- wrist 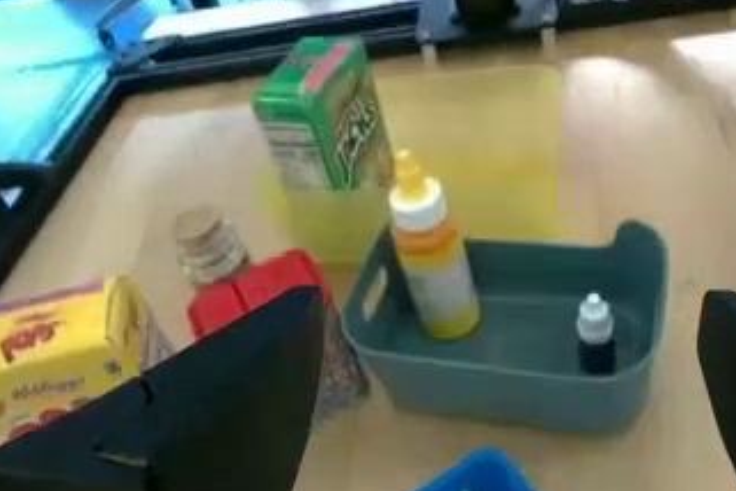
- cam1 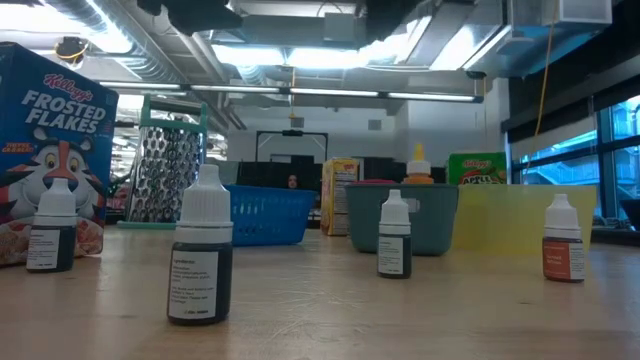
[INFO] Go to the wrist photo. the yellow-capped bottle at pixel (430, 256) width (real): 0.034 m
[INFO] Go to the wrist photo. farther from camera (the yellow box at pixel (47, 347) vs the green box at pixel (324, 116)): The green box
